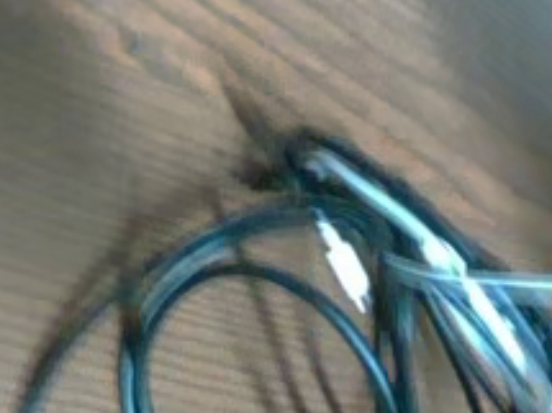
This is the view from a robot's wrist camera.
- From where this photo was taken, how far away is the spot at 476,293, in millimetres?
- 349 mm
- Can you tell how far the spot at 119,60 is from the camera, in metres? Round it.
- 0.27 m
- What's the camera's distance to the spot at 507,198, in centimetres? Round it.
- 42 cm
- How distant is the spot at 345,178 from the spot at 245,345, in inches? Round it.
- 3 in
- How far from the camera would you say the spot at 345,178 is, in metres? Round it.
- 0.33 m
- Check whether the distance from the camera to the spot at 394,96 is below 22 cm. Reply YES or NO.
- NO
